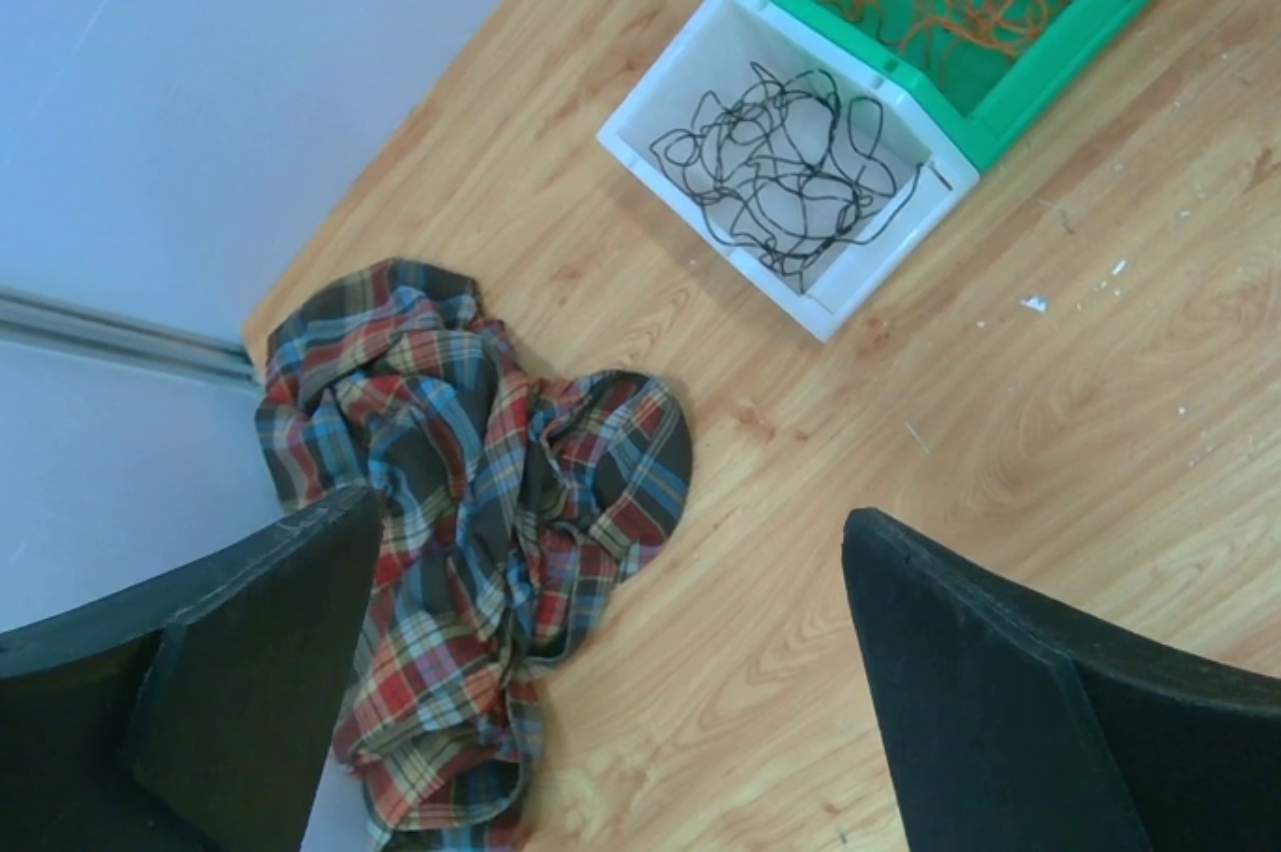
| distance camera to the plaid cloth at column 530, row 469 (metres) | 0.51 |
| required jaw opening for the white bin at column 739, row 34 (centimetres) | 12 |
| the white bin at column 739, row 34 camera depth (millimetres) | 477 |
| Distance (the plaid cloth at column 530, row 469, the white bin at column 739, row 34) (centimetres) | 29 |
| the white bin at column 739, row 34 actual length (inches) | 7 |
